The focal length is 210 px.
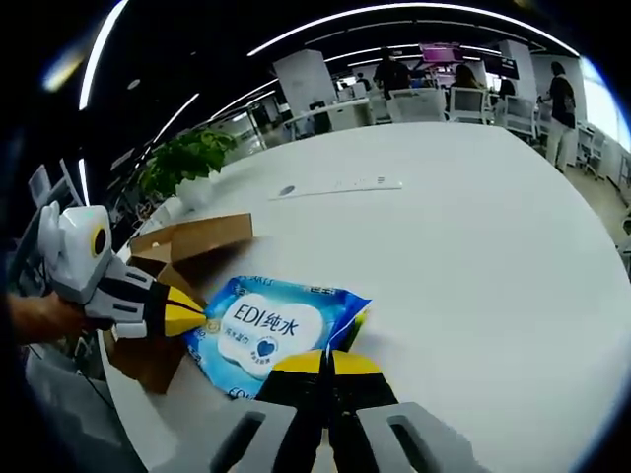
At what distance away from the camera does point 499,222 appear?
0.20 m

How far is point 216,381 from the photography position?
0.447 ft

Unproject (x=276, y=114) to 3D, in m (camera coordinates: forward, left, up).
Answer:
(4.707, 1.325, 3.810)

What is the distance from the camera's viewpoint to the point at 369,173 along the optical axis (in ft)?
1.31

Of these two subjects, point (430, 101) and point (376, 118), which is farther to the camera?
point (376, 118)

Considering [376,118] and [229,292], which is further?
[376,118]

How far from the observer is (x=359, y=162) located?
18.35 inches

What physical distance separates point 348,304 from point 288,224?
9.19 inches

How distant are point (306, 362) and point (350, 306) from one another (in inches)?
2.30

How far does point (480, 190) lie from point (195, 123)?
6.75m

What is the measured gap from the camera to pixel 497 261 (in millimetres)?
169

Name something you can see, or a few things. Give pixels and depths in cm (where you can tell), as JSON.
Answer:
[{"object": "open brown cardboard shoe box", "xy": [187, 241], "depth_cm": 22.0}, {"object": "green plant", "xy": [191, 157], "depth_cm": 53.4}, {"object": "flat grey cable strip", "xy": [340, 187]}]

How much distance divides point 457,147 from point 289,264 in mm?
500

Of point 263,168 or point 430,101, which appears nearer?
point 263,168

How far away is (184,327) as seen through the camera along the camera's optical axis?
0.16 metres

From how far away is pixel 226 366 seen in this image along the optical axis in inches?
5.68

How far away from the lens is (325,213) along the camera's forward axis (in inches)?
13.18

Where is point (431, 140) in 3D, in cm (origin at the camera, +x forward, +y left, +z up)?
(47.6, -30.4, 32.3)
